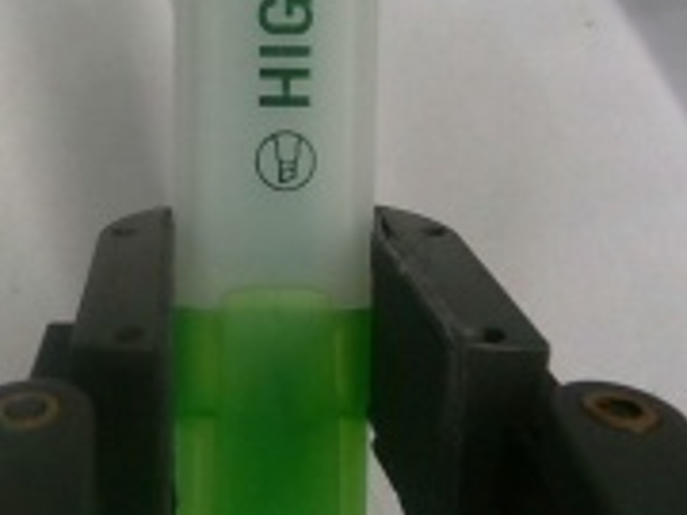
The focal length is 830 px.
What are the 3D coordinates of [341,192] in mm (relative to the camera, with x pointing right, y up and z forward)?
(0, 7, 84)

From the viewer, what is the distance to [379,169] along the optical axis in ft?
0.567

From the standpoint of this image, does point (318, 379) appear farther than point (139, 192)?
No

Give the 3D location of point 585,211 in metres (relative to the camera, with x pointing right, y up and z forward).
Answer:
(0.049, 0.010, 0.182)

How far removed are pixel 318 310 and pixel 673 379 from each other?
0.114 meters

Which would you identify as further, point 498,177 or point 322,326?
point 498,177

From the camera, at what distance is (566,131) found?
186 mm

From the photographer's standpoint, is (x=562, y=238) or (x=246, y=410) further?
(x=562, y=238)

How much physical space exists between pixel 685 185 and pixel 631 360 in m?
0.042

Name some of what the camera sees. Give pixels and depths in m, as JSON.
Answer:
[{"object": "green highlighter", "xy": [269, 158], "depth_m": 0.082}]

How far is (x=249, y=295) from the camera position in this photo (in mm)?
83

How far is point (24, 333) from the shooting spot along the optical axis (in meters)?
0.145

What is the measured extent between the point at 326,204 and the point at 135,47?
0.101 metres

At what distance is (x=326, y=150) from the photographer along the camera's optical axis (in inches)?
3.27

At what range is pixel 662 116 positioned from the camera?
7.60 inches

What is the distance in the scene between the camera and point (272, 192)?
0.271ft

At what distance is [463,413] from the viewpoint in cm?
7.2
